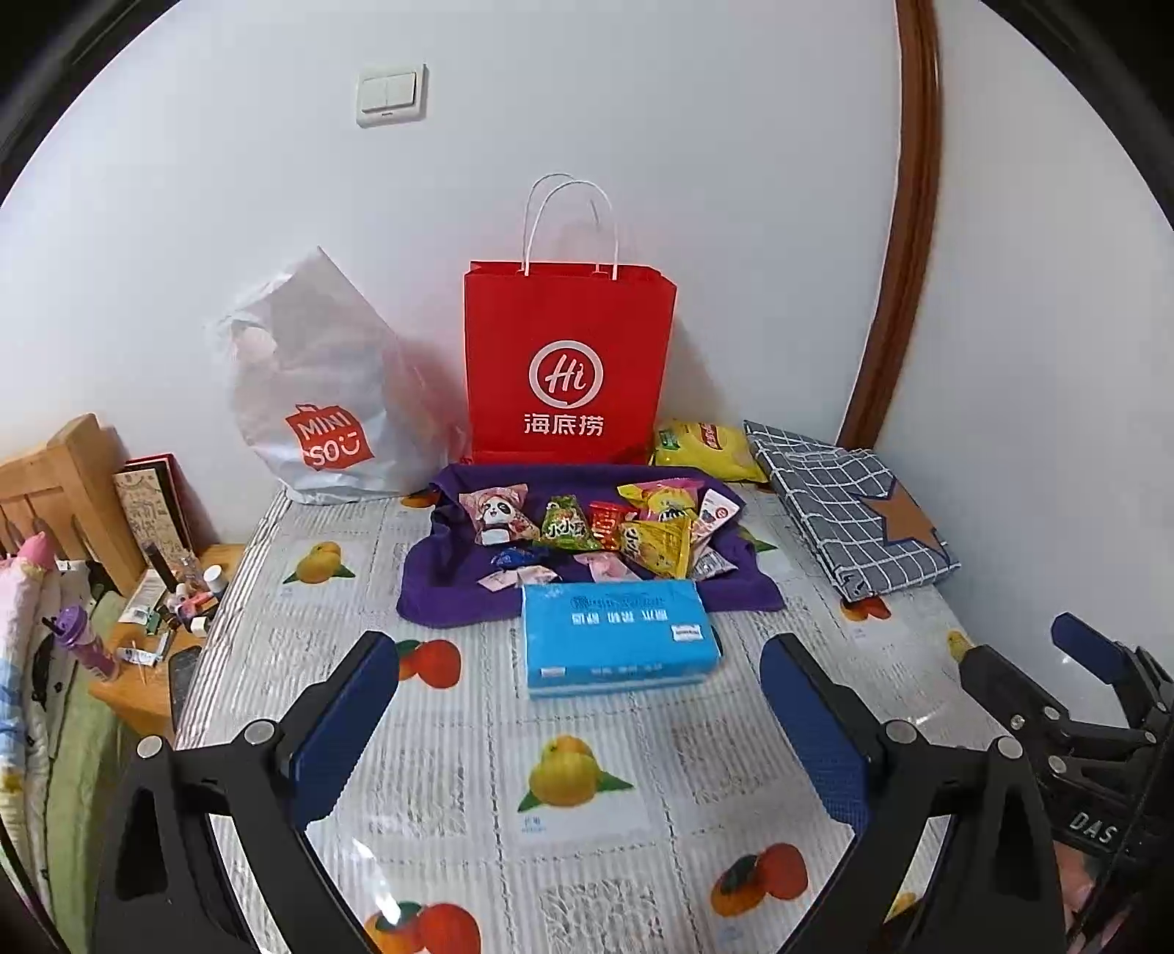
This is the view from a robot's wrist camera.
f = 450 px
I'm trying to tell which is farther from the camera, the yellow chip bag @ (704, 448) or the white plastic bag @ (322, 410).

The yellow chip bag.

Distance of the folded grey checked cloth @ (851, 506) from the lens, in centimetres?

58.5 centimetres.

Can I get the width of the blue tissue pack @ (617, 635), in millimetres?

93 millimetres.

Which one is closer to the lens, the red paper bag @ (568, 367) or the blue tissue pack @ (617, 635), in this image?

The blue tissue pack.

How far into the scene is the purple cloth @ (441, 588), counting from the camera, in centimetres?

39.4 centimetres.

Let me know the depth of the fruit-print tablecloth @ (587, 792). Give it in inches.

11.5 inches.

